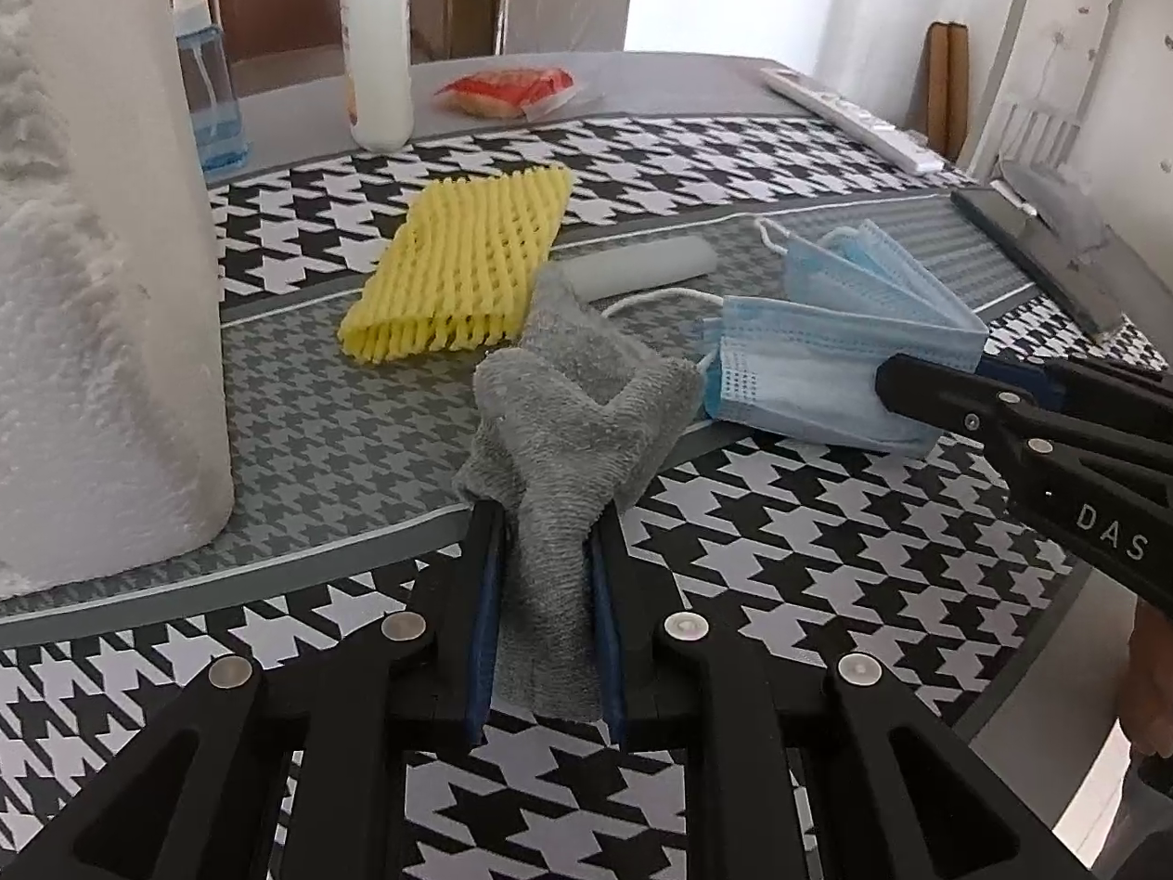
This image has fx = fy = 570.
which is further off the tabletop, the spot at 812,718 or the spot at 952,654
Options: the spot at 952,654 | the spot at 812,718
the spot at 812,718
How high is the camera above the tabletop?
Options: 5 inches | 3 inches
5 inches
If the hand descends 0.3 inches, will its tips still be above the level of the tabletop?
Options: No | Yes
Yes
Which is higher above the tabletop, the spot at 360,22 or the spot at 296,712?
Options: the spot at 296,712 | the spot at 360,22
the spot at 360,22
